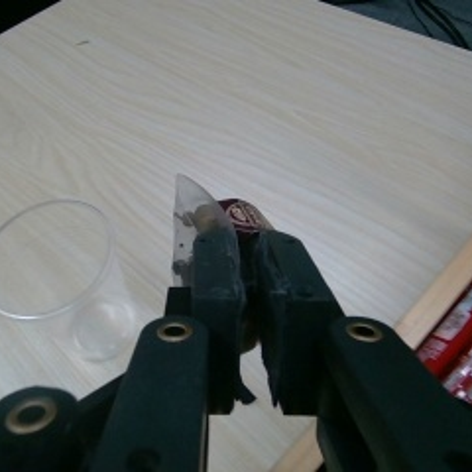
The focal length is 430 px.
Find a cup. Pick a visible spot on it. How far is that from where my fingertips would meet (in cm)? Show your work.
Where the fingertips would meet: at (239, 260), depth ≈ 11.2 cm
Cup: at (52, 282), depth ≈ 27.8 cm
Ahead = object depth - fingertip depth = 27.8 - 11.2 = 16.6 cm
Right of the fingertips ≈ -10.9 cm
Down from the fingertips ≈ 2.4 cm
Total distance = √(ahead² + right² + down²) = √(16.6² + (-10.9)² + 2.4²) = 20.0 cm
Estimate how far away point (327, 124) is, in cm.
37.6
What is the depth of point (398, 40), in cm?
43.4
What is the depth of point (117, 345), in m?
0.278
